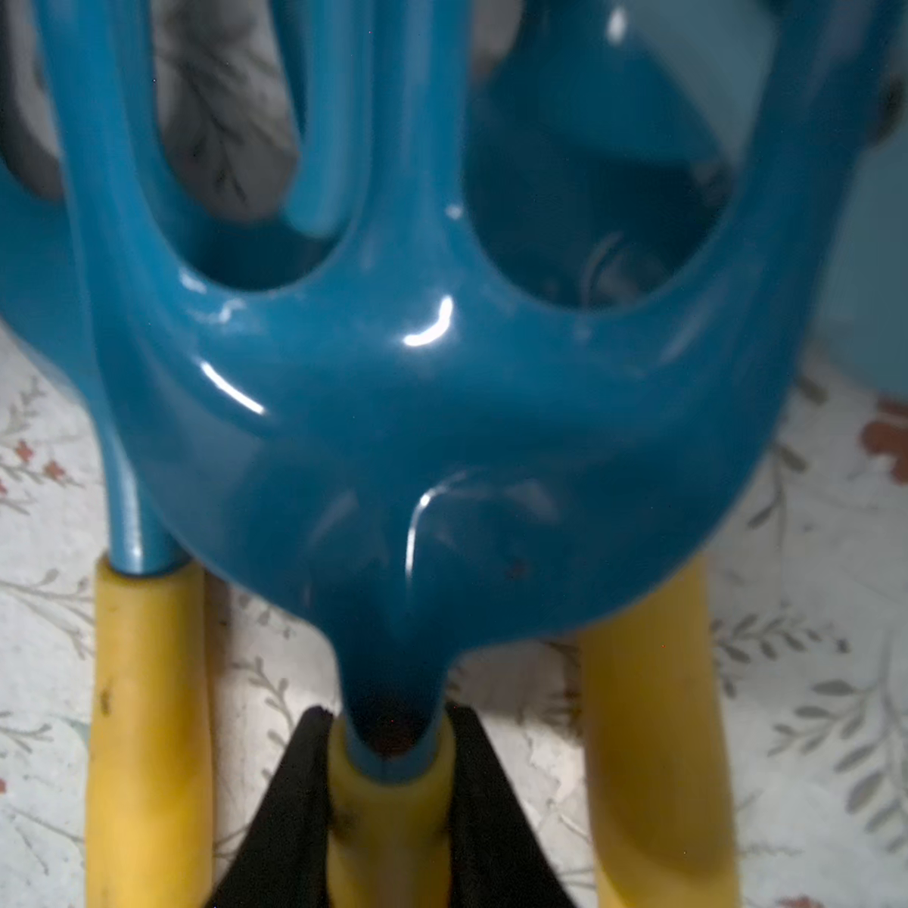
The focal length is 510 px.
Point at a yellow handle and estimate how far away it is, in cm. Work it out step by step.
Pixel: (389, 826)
Edges: (332, 807), (449, 808)
Size in the image = √((449 − 332)² + (808 − 807)²) = 117 px
Physical size ≈ 1.7 cm
Distance from the camera = focal length × physical size / size in the image = 510 × 1.7 / 117 = 7.4 cm
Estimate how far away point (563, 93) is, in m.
0.065
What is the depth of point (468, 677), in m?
0.104
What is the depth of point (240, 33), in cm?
7.6
